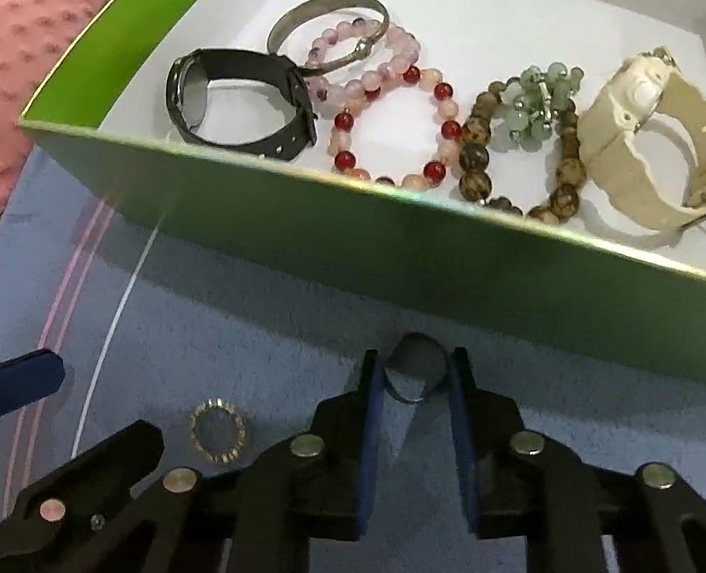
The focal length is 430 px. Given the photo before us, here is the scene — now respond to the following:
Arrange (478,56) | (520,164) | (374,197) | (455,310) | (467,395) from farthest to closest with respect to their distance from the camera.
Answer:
1. (478,56)
2. (520,164)
3. (455,310)
4. (467,395)
5. (374,197)

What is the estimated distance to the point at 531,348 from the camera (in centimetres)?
12.6

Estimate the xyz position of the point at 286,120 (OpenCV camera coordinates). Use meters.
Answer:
(-0.030, -0.070, 0.172)

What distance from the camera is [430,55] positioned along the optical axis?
170mm

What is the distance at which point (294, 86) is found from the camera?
6.05 inches

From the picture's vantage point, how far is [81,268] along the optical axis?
17.4 cm

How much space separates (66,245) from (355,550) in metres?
0.19

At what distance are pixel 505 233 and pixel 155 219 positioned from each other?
0.449 ft

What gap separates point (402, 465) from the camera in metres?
0.12

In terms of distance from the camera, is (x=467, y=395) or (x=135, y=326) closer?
(x=467, y=395)

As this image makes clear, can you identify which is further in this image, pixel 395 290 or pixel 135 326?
pixel 135 326

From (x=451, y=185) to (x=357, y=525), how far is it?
0.378 ft

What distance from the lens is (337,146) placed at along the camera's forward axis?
15.8 centimetres

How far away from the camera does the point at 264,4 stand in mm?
206

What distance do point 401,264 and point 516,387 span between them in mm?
59

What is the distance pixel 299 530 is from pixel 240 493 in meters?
0.01

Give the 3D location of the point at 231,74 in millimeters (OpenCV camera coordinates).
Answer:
(-59, -95, 176)

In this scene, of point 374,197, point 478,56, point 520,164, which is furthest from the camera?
point 478,56

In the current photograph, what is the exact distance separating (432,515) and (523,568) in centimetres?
3.5

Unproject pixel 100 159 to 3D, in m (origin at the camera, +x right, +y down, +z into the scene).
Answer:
(-0.076, -0.035, 0.107)

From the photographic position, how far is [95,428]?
14.8 centimetres

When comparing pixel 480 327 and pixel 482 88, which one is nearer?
pixel 480 327

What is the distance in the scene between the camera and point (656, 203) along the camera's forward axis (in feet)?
0.35
